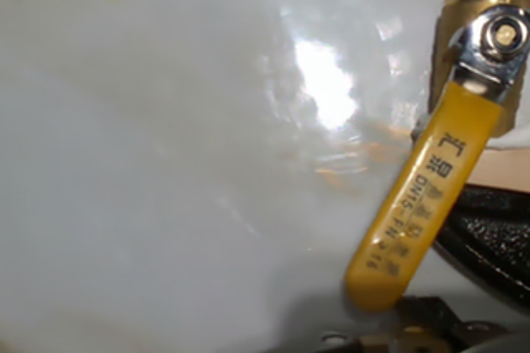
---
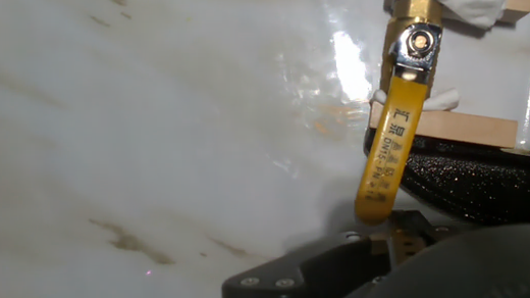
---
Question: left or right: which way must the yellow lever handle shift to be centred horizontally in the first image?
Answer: left

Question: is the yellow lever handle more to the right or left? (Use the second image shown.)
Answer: right

